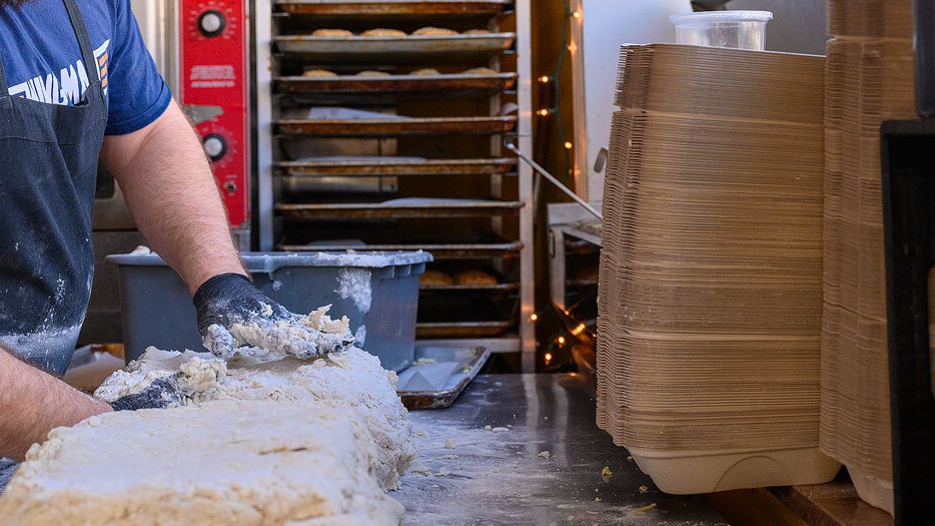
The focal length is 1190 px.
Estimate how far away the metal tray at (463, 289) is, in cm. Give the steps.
Edges: (419, 287), (519, 288)
Physical size ~ 26.3 cm
Size in the image = sqrt((519 - 419)**2 + (288 - 287)**2) = 100 px
Distance from the camera = focal length * physical size / size in the image = 1190 * 26.3 / 100 = 313.0 cm
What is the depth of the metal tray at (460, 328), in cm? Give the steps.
Edges: (416, 330), (516, 328)
Physical size ~ 26.0 cm
Size in the image = sqrt((516 - 416)**2 + (330 - 328)**2) = 100 px
Distance from the camera = focal length * physical size / size in the image = 1190 * 26.0 / 100 = 309.4 cm
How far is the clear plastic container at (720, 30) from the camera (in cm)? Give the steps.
Edges: (670, 17), (770, 20)
Physical size ~ 14.4 cm
Size in the image = sqrt((770 - 670)**2 + (20 - 17)**2) = 100 px
Distance from the camera = focal length * physical size / size in the image = 1190 * 14.4 / 100 = 171.4 cm
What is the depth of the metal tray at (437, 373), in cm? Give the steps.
Edges: (398, 395), (490, 350)
Physical size ~ 16.6 cm
Size in the image = sqrt((490 - 398)**2 + (395 - 350)**2) = 102 px
Distance from the camera = focal length * physical size / size in the image = 1190 * 16.6 / 102 = 193.7 cm
